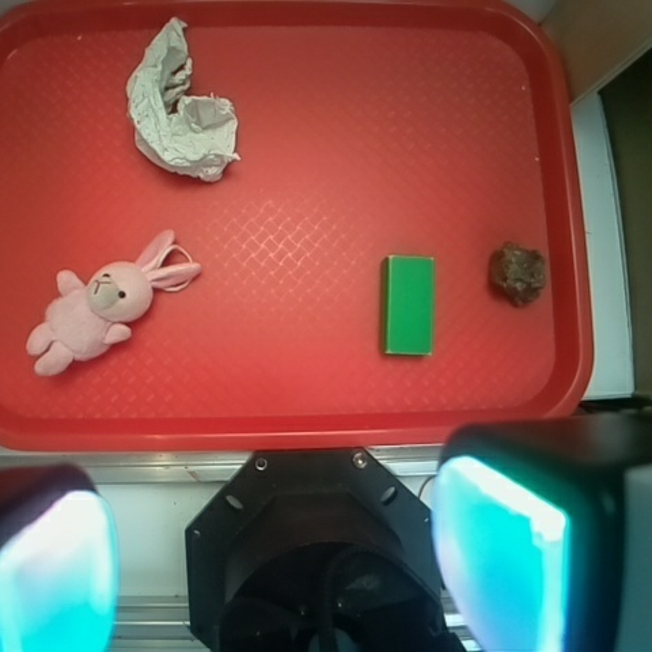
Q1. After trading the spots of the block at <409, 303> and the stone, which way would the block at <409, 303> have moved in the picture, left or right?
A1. right

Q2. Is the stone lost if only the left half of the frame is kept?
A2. yes

